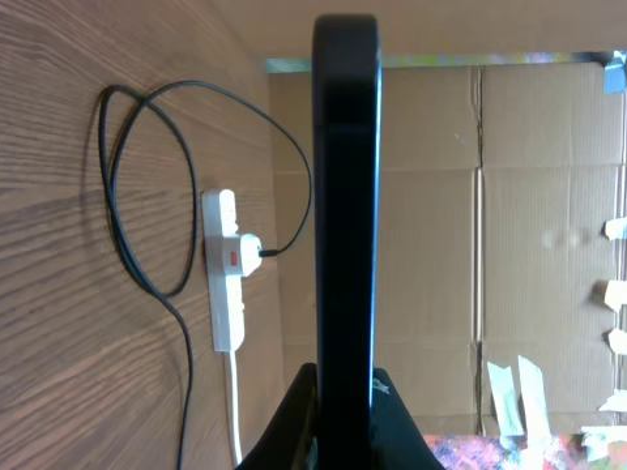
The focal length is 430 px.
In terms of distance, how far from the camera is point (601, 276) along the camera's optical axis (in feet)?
2.856

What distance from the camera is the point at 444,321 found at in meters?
0.917

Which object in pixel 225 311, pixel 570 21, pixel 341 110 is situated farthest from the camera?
pixel 570 21

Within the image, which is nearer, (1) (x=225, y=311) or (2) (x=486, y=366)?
(1) (x=225, y=311)

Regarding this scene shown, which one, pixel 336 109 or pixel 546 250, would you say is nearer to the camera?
pixel 336 109

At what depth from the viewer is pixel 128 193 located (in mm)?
374

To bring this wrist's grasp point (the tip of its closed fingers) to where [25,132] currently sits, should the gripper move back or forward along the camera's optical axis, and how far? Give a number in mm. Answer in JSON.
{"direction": "forward", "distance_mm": 172}

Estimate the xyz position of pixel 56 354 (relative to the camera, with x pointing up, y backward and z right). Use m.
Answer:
(-0.077, -0.285, -0.163)

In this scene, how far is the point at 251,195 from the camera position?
75.2 centimetres

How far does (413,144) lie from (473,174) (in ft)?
0.470

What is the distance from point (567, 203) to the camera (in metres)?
0.862

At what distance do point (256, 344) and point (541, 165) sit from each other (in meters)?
0.681

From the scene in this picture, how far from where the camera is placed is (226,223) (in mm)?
538

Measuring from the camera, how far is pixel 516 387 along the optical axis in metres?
0.915

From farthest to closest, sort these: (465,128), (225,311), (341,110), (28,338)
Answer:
1. (465,128)
2. (225,311)
3. (28,338)
4. (341,110)

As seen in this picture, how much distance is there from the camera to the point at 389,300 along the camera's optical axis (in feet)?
3.035

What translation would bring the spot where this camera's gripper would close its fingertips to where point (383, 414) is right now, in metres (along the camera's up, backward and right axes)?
(0.005, 0.027, 0.004)

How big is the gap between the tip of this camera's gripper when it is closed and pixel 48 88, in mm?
291

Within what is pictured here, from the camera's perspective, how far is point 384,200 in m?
0.902

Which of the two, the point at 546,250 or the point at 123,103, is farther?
the point at 546,250

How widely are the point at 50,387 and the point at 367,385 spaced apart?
28.0 centimetres

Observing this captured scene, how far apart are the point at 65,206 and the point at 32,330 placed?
0.083 m

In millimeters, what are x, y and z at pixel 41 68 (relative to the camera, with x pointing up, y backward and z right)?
(105, -282, -171)

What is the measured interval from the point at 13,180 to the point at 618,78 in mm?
1023

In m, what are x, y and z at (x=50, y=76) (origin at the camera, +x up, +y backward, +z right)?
(0.103, -0.289, -0.169)

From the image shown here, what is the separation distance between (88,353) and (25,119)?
0.530ft

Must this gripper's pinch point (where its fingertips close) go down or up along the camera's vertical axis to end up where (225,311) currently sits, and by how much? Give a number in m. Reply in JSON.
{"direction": "down", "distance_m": 0.062}
